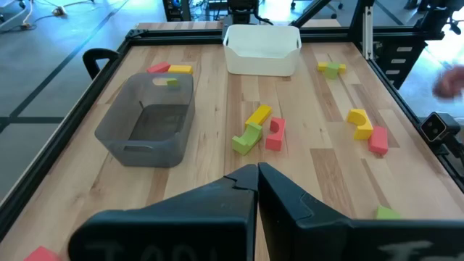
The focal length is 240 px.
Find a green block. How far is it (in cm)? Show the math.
Location: (243, 142)
Edges: (235, 150), (259, 125)
Size in pixels = √((259 − 235)² + (150 − 125)²) = 35 px
Real size ≈ 6.8 cm
Depth = focal length × real size / size in pixels = 240 × 6.8 / 35 = 46.6 cm
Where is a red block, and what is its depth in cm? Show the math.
Location: (274, 138)
Edges: (272, 150), (277, 118)
Size in pixels = √((277 − 272)² + (150 − 118)²) = 32 px
Real size ≈ 6.4 cm
Depth = focal length × real size / size in pixels = 240 × 6.4 / 32 = 48.0 cm
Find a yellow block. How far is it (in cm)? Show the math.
Location: (357, 118)
Edges: (354, 109), (365, 139)
Size in pixels = √((365 − 354)² + (139 − 109)²) = 32 px
Real size ≈ 6.8 cm
Depth = focal length × real size / size in pixels = 240 × 6.8 / 32 = 51.0 cm
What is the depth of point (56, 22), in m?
2.812
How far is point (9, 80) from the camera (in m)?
2.003
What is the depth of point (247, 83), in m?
0.602
